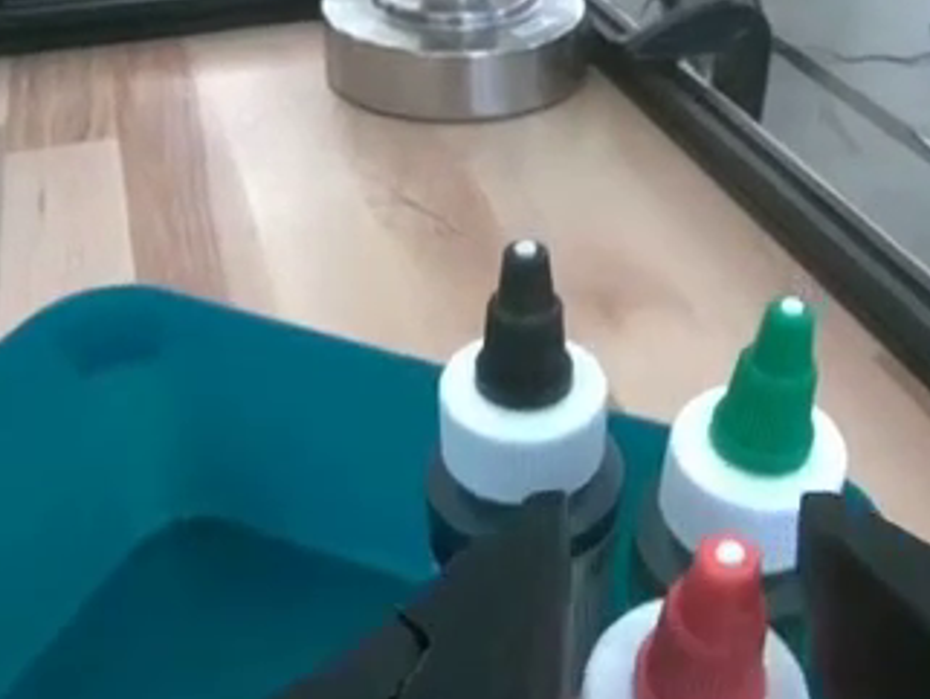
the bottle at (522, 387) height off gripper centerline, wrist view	up 3mm
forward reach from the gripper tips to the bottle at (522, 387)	34mm
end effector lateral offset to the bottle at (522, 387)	left 21mm
